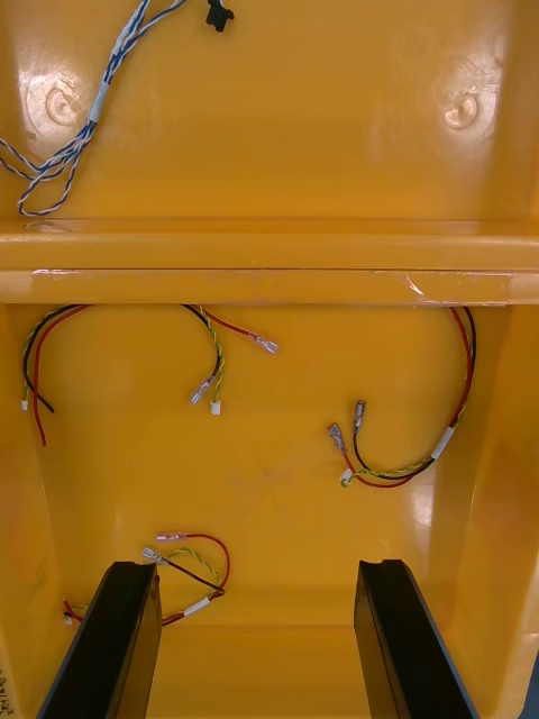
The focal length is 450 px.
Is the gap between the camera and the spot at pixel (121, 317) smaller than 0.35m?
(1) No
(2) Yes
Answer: (2) Yes
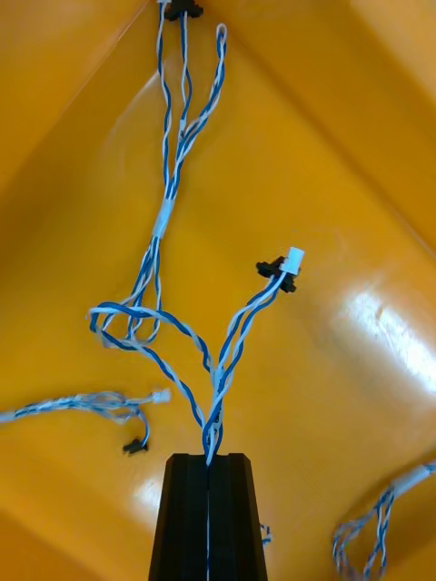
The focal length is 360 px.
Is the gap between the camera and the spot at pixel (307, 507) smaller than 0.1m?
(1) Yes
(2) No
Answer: (2) No
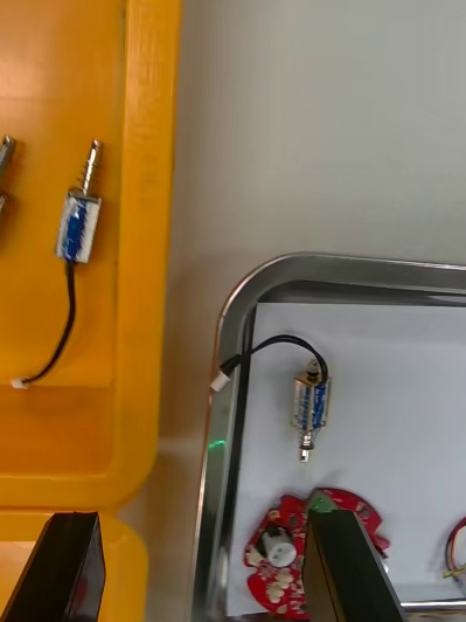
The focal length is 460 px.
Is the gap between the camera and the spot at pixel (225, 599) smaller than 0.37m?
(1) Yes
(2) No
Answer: (1) Yes
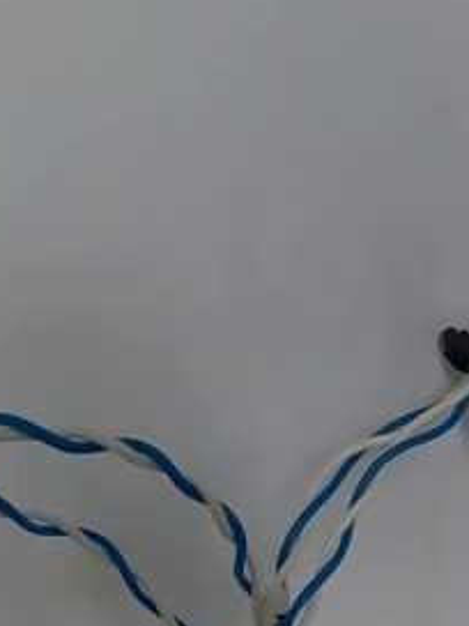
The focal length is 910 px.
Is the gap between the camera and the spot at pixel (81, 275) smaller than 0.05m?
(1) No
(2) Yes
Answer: (1) No
